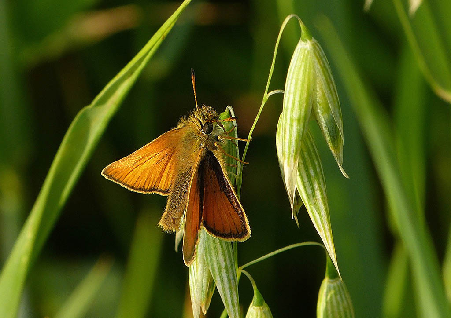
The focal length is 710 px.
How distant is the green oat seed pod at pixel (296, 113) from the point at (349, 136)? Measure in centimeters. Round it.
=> 4 cm
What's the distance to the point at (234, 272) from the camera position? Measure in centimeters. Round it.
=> 9 cm
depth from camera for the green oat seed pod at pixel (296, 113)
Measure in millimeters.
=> 90 mm
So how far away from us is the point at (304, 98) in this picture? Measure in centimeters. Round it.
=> 9 cm
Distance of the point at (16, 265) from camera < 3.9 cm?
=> no
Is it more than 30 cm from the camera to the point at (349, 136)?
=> no
